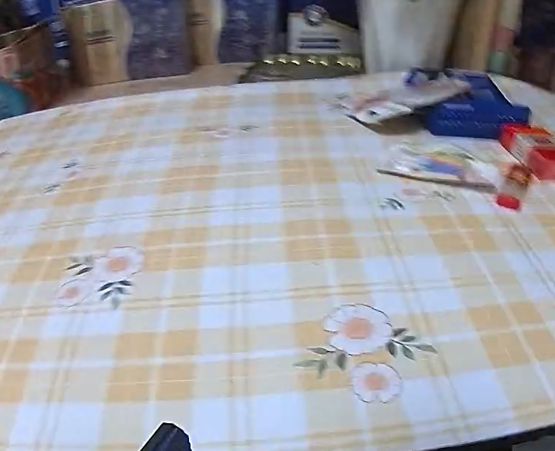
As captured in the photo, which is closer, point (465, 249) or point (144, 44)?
point (465, 249)

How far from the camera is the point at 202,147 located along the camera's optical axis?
0.468 meters

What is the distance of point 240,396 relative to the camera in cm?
22.1

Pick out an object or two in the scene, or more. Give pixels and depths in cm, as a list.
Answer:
- red tube (515, 183): 38.2 cm
- blue box (476, 111): 47.0 cm
- checked tablecloth (257, 273): 30.0 cm

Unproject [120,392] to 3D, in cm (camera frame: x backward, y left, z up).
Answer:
(-22.5, 8.7, -8.4)

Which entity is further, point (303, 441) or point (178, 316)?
point (178, 316)

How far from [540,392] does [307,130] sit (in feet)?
1.188

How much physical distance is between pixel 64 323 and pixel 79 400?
0.064m

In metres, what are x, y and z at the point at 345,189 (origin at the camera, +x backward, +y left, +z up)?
(-0.387, -0.056, 0.031)

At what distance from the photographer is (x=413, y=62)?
2.261ft

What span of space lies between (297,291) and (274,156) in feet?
0.628

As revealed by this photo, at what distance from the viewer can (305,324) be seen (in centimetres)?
26.0

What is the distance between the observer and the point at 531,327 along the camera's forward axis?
0.808 feet

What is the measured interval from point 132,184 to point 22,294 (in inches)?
5.99

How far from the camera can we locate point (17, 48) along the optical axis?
2.083 feet

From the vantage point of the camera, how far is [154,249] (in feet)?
1.076

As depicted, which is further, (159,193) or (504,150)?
(504,150)

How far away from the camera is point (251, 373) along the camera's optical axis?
0.766 feet
